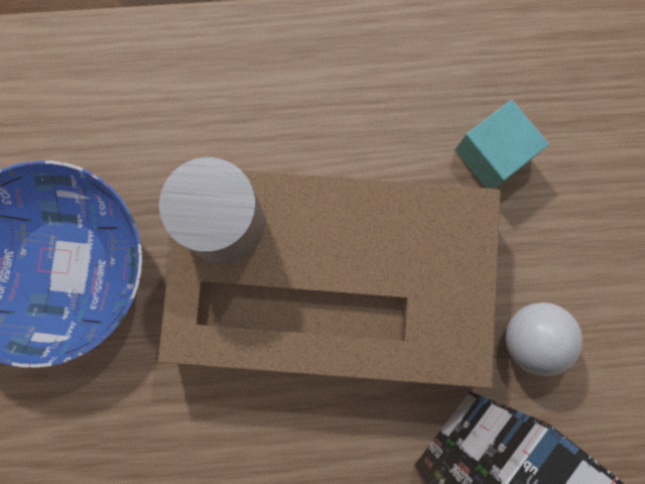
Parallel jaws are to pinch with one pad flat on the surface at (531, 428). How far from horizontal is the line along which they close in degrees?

0

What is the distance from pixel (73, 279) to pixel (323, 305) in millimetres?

161

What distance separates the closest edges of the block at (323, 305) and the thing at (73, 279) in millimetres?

17

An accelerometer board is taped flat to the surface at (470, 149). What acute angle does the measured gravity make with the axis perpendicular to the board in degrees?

90

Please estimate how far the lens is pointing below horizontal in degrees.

82

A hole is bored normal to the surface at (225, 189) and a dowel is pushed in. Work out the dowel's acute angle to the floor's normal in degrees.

0

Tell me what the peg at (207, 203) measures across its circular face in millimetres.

47

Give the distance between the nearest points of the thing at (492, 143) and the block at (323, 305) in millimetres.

10

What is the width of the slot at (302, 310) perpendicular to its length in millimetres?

25

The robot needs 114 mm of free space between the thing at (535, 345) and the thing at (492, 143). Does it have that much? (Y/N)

N

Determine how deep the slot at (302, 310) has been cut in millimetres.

14

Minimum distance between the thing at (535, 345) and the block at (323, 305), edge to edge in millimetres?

14

